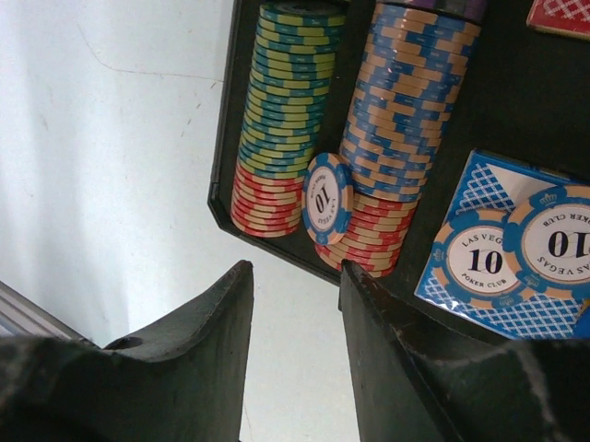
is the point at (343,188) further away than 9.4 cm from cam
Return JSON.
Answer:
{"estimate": true}
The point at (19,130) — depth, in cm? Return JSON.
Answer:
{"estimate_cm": 39.3}
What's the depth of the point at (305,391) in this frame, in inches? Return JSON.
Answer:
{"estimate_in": 12.0}
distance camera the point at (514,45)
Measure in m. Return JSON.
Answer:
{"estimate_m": 0.133}
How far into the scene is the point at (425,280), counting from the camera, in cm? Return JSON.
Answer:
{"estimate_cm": 16.4}
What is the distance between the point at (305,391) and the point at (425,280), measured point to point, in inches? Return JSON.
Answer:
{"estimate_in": 7.2}
